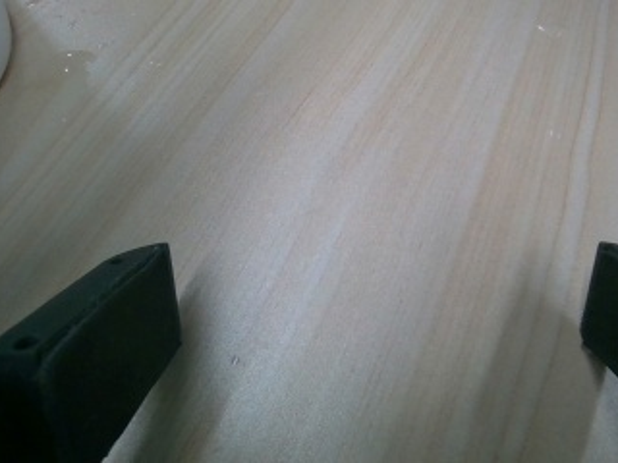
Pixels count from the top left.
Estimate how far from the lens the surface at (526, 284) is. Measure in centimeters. roughly 10.0 cm
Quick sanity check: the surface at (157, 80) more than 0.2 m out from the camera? no
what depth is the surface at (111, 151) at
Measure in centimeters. roughly 12.5 cm
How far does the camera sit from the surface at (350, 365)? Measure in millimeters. roughly 94 mm
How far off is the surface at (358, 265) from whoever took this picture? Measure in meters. roughly 0.105 m
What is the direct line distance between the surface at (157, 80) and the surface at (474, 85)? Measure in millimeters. roughly 101 mm
